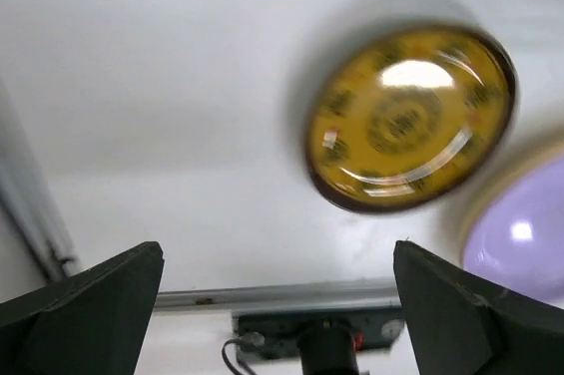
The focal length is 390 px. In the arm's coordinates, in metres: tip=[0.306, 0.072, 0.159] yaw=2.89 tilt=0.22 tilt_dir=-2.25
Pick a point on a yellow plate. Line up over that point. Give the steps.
Yellow plate: pixel (412, 115)
Spot straight below the gripper: (261, 91)
Offset right in the image ≈ 0.106 m
Offset up in the image ≈ -0.018 m
Image right, in the arm's axes = (cos(yaw), sin(yaw)) = (cos(2.89), sin(2.89)) = (-0.969, 0.249)
Image up, in the arm's axes = (-sin(yaw), cos(yaw)) = (-0.249, -0.969)
Move = offset right * image right + offset up * image up = 0.106 * (-0.969, 0.249) + (-0.018) * (-0.249, -0.969) = (-0.098, 0.044) m
Goal = tip + move = (0.306, 0.072) + (-0.098, 0.044) = (0.208, 0.116) m
Distance to move = sqrt((-0.098)^2 + 0.044^2) = 0.107 m
Already lined up (within 0.02 m)? 0.107 >= 0.02, so no
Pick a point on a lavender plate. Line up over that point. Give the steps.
Lavender plate: pixel (537, 235)
Spot straight below the gripper: (261, 91)
Offset right in the image ≈ 0.260 m
Offset up in the image ≈ -0.155 m
Image right, in the arm's axes = (cos(yaw), sin(yaw)) = (cos(2.89), sin(2.89)) = (-0.969, 0.249)
Image up, in the arm's axes = (-sin(yaw), cos(yaw)) = (-0.249, -0.969)
Move = offset right * image right + offset up * image up = 0.260 * (-0.969, 0.249) + (-0.155) * (-0.249, -0.969) = (-0.213, 0.215) m
Goal = tip + move = (0.306, 0.072) + (-0.213, 0.215) = (0.093, 0.287) m
Distance to move = sqrt((-0.213)^2 + 0.215^2) = 0.303 m
Already lined up (within 0.02 m)? 0.303 >= 0.02, so no
